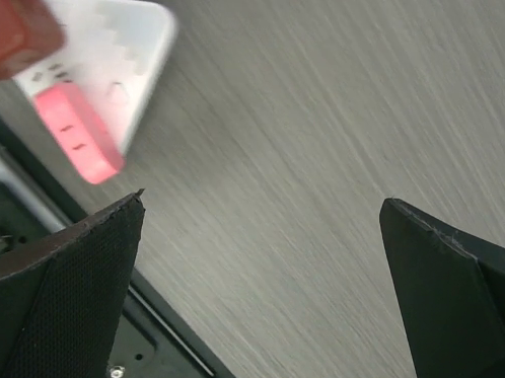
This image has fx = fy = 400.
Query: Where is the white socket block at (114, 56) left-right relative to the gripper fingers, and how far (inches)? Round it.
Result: 4 to the left
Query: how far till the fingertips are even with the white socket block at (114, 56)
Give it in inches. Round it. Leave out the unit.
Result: 6
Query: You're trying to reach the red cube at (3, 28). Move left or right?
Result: left
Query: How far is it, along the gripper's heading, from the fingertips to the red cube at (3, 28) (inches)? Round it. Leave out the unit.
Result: 4
